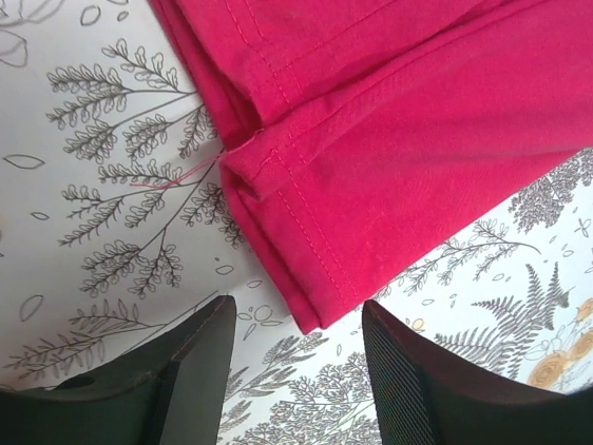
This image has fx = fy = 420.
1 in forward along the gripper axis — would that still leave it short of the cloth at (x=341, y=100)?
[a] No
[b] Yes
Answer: b
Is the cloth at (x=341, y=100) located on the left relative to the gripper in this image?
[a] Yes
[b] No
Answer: b
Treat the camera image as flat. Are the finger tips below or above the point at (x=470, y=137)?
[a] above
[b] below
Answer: b
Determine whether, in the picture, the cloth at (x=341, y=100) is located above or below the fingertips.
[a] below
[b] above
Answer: b
